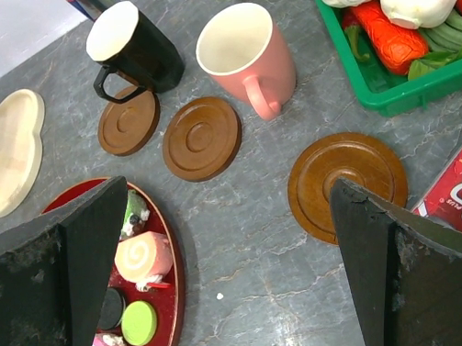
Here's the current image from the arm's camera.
Which is farther from the tips of the gripper's fingers, the pink mug or the brown coaster @ (354, 156)?
Options: the brown coaster | the pink mug

the pink mug

The brown coaster @ (354, 156) is the goal: which vertical direction on screen gets the red tray @ (166, 301) there?
Options: down | up

up

Looking at the picture, is the red tray @ (166, 301) to the right or to the left of the fingertips?
Options: right | left

left

If the gripper moves 6cm forward, will its fingertips undershoot the red tray @ (166, 301)?
Options: Yes | No

No

